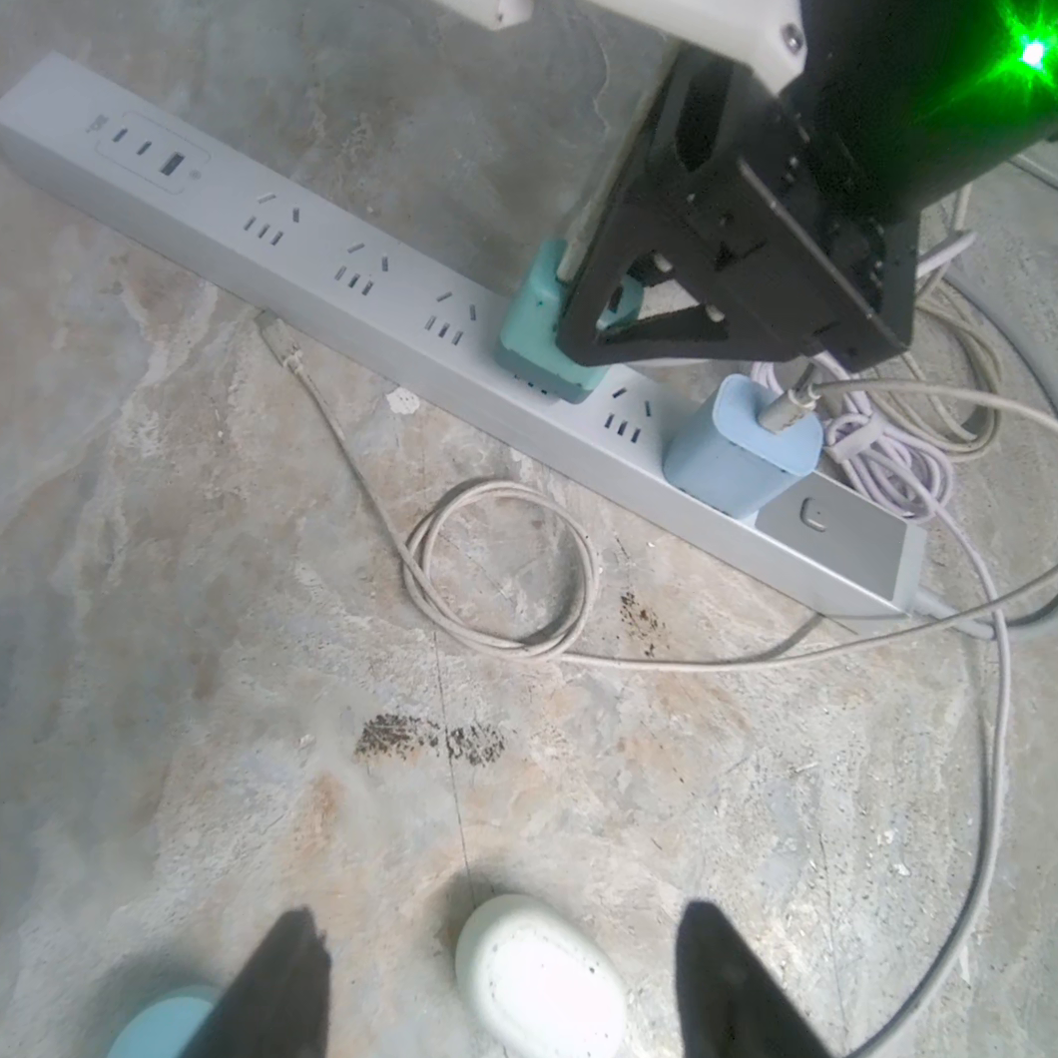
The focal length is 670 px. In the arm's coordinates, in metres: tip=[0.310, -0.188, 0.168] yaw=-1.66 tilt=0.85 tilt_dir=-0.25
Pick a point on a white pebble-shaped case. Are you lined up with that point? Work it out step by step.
White pebble-shaped case: at (540, 989)
Spot straight below the gripper: (417, 864)
Error right in the image ≈ 0.038 m
Error up in the image ≈ -0.033 m
Image right, in the arm's axes = (cos(yaw), sin(yaw)) = (cos(-1.66), sin(-1.66)) = (-0.089, -0.996)
Image up, in the arm's axes = (-sin(yaw), cos(yaw)) = (0.996, -0.089)
Move = error right × image right + error up × image up = 0.038 × (-0.089, -0.996) + (-0.033) × (0.996, -0.089) = (-0.036, -0.035) m
Goal = tip + move = (0.310, -0.188) + (-0.036, -0.035) = (0.274, -0.223) m
Length of the move = √((-0.036)² + (-0.035)²) = 0.050 m
Lined up (within 0.02 m)? 0.050 ≥ 0.02, so no
